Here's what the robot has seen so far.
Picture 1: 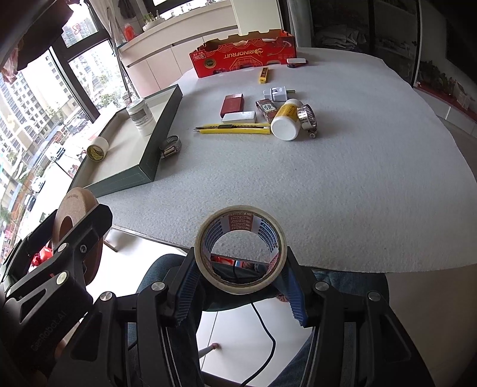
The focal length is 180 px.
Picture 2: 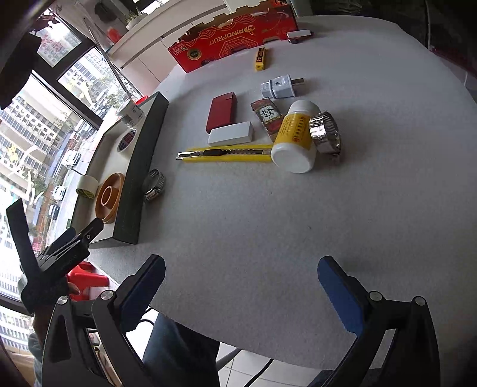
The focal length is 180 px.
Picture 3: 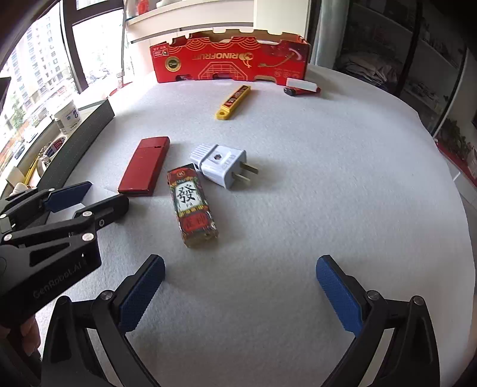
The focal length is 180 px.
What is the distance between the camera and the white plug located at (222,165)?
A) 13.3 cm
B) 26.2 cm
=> A) 13.3 cm
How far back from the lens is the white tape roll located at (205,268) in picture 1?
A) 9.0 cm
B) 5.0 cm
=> A) 9.0 cm
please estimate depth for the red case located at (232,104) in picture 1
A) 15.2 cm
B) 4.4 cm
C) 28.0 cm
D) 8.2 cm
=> C) 28.0 cm
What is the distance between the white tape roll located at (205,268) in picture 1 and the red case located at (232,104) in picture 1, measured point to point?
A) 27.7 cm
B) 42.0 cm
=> A) 27.7 cm
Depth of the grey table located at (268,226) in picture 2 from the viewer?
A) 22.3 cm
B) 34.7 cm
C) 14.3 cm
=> C) 14.3 cm
